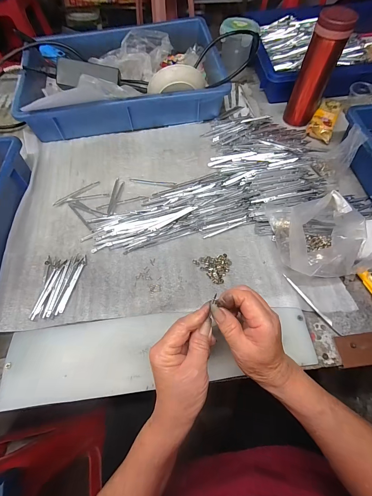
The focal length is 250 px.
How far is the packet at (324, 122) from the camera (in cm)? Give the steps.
Edge pixels: (332, 99), (316, 140)
Real size ≈ 9.6 cm
Size in the image = √((332 - 316)² + (140 - 99)²) = 44 px
Depth = focal length · real size / size in the image = 250 · 9.6 / 44 = 54.5 cm
